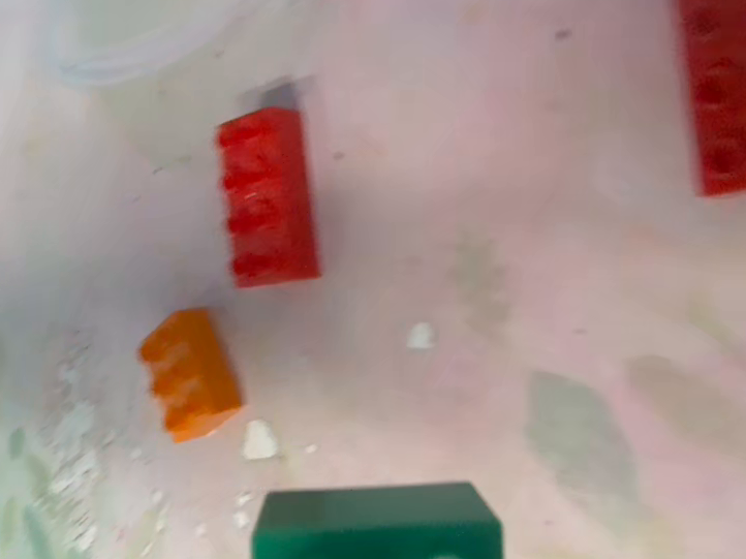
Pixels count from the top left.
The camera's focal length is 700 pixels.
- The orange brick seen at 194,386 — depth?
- 12.1 inches
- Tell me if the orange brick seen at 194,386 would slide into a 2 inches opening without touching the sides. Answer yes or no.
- yes
